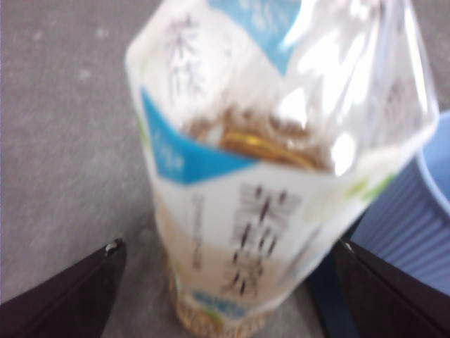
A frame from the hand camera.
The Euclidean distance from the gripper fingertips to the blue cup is 0.084 metres.
